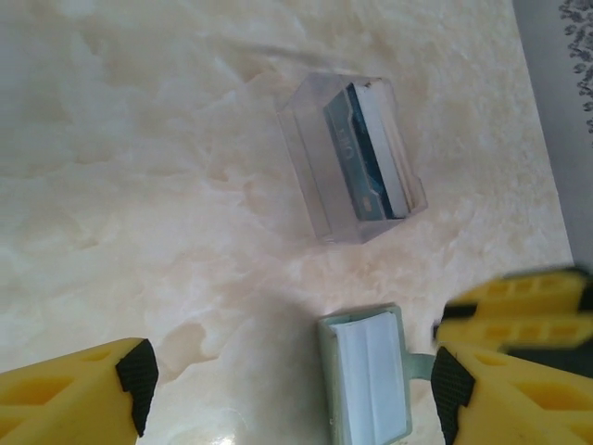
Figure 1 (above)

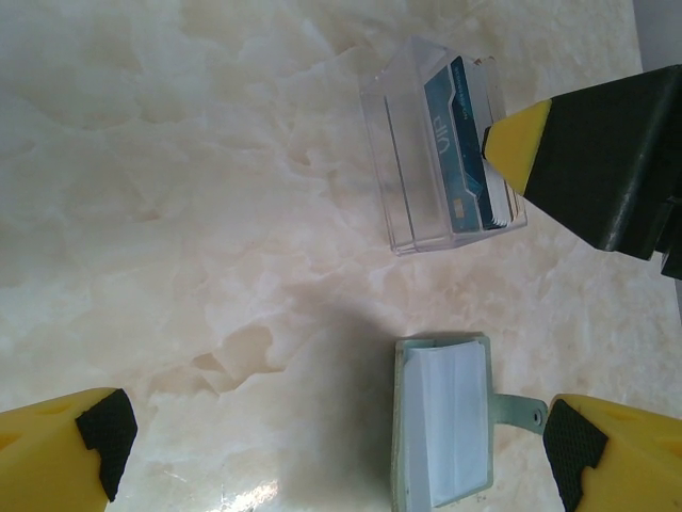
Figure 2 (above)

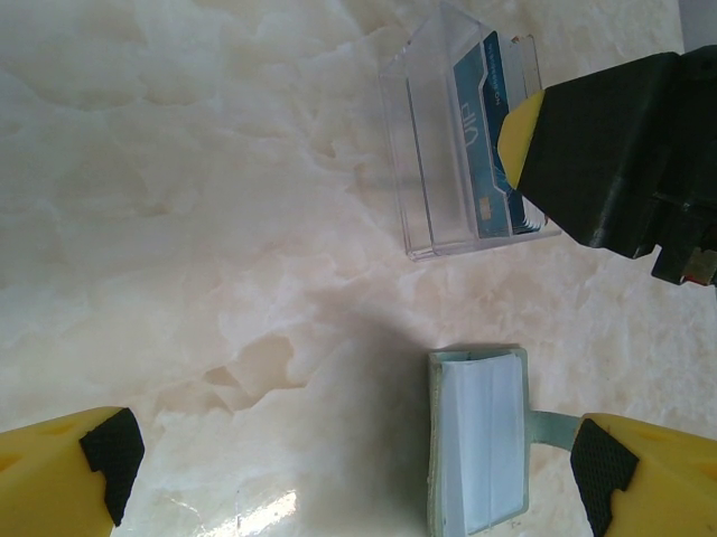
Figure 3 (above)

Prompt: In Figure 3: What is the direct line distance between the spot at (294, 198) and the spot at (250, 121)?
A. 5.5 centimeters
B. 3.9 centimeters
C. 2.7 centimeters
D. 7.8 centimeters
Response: B

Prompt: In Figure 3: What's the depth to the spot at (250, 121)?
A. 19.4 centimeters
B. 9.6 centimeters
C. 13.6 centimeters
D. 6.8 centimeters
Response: A

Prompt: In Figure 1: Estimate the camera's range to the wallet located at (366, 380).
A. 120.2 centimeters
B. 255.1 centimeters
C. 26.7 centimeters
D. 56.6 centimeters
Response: C

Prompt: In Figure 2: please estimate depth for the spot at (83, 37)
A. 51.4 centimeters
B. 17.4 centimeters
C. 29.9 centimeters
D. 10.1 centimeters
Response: B

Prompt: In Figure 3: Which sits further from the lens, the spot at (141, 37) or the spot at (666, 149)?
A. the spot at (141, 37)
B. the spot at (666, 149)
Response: A

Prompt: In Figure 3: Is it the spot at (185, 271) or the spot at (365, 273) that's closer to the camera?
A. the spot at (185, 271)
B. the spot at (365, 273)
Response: A

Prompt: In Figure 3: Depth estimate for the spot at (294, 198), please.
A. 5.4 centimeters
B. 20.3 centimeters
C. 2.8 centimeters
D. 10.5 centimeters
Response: B

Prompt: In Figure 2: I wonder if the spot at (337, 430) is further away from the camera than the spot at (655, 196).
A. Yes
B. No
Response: A

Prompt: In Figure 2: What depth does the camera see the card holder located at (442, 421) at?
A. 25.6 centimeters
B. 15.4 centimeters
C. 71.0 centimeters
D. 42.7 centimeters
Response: A

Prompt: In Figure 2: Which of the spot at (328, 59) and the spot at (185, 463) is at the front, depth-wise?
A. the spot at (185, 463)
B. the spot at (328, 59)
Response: A

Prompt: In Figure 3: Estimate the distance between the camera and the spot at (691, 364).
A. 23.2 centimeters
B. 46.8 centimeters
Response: B

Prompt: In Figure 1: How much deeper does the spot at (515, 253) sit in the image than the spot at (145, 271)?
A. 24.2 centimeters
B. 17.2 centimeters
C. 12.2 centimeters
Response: A

